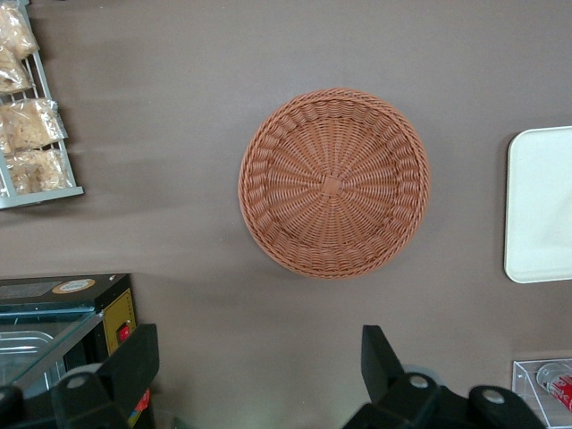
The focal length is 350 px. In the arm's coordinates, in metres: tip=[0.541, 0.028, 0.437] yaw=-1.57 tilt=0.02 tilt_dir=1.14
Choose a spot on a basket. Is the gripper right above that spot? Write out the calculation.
Basket: pixel (332, 183)
Going straight down, the gripper lands at: (283, 210)
Gap right in the image ≈ 0.082 m
Gap up in the image ≈ 0.045 m
Image right, in the arm's axes = (cos(yaw), sin(yaw)) = (cos(-1.57), sin(-1.57)) = (0.001, -1.000)
Image up, in the arm's axes = (-sin(yaw), cos(yaw)) = (1.000, 0.001)
Move = gap right × image right + gap up × image up = 0.082 × (0.001, -1.000) + 0.045 × (1.000, 0.001) = (0.045, -0.082) m
Target = tip + move = (0.541, 0.028) + (0.045, -0.082) = (0.586, -0.054) m
Distance to move = √(0.045² + (-0.082)²) = 0.094 m
Lined up (within 0.02 m)? 0.094 ≥ 0.02, so no
